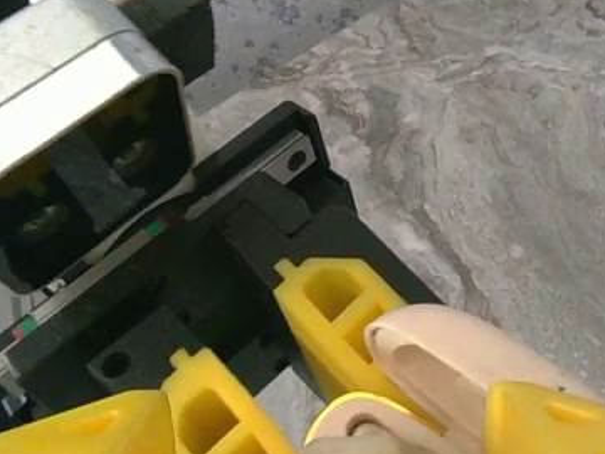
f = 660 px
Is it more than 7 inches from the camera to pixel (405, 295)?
Nope.
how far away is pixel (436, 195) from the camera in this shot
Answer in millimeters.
522
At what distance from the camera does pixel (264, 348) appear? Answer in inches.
6.9
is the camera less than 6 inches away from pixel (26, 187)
Yep.
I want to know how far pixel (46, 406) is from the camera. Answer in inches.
5.8
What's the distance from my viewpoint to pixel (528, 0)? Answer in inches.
24.6
